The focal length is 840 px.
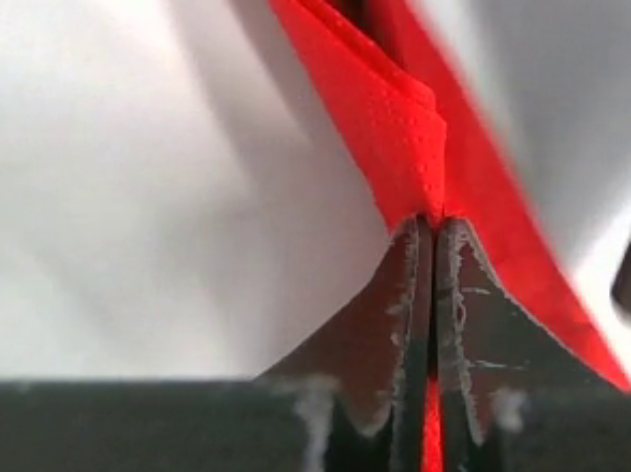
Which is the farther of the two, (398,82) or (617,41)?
(617,41)

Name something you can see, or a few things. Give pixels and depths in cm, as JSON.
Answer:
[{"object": "paper napkin", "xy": [393, 123], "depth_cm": 14.8}]

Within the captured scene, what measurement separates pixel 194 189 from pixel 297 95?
0.027 m

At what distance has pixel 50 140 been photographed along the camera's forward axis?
0.144 metres

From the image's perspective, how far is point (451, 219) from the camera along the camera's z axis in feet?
0.459

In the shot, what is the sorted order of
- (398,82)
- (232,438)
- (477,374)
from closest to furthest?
(232,438)
(477,374)
(398,82)

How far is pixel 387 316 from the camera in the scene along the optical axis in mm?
99

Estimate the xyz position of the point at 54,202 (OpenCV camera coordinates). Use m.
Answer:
(-0.043, -0.006, 0.147)

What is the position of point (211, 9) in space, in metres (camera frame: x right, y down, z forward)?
(-0.019, -0.041, 0.152)

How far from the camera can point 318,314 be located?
0.178 meters

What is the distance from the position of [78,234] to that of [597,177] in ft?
0.422

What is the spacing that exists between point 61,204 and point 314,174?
48mm

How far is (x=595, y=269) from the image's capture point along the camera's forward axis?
21.8cm

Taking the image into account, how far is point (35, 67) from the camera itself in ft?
0.461

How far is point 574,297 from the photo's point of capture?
200 mm

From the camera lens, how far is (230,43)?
0.155 m

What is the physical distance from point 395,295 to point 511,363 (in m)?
0.025

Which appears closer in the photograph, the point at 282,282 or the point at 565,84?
the point at 282,282
